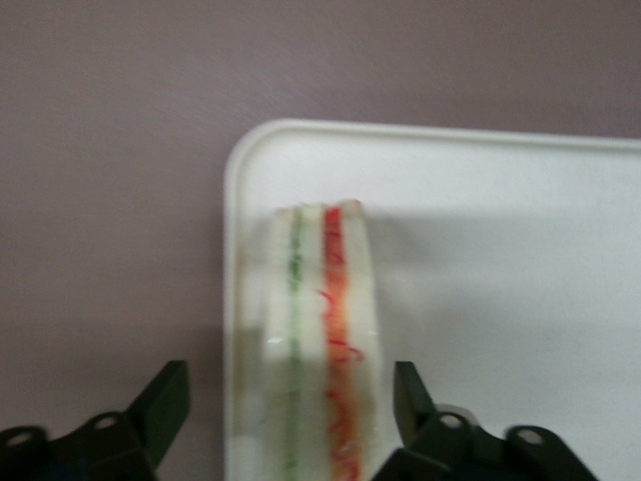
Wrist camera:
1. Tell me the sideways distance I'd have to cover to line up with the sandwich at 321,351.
Around 1.1cm right.
